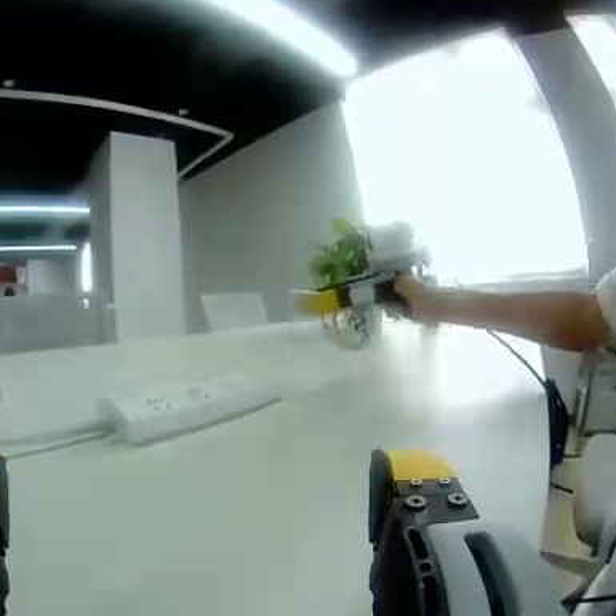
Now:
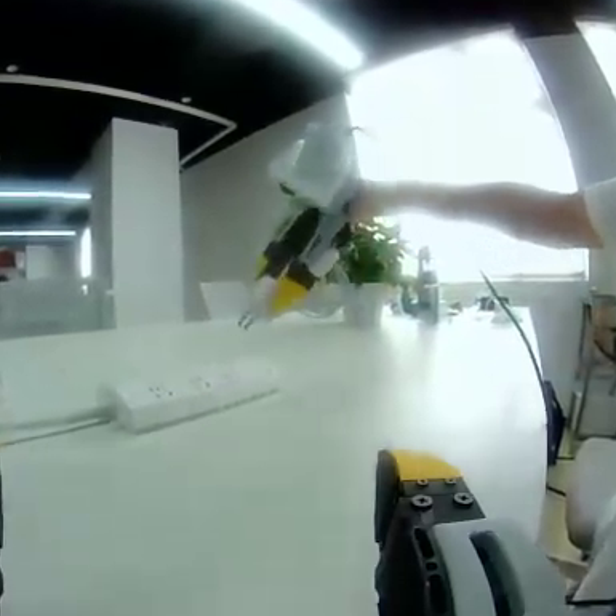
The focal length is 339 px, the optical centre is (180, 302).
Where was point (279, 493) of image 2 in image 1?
[278, 502]
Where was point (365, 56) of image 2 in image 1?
[359, 62]
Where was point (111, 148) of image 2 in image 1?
[109, 161]
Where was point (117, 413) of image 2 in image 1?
[117, 426]
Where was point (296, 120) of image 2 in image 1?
[292, 129]
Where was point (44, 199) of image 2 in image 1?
[43, 213]
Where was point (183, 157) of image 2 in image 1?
[181, 169]
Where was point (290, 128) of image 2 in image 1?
[286, 138]
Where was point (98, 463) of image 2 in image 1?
[98, 475]
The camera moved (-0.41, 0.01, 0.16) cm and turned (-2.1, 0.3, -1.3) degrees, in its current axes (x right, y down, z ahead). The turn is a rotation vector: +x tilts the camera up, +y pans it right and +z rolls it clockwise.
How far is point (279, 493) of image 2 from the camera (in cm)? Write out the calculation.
Match in image 1: (278, 502)
Lens distortion: too large to triangulate
Depth by eye ~ 17.7 cm
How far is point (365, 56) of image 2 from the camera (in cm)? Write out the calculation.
Match in image 1: (359, 62)
Lens distortion: too large to triangulate
Depth by eye ~ 176.0 cm
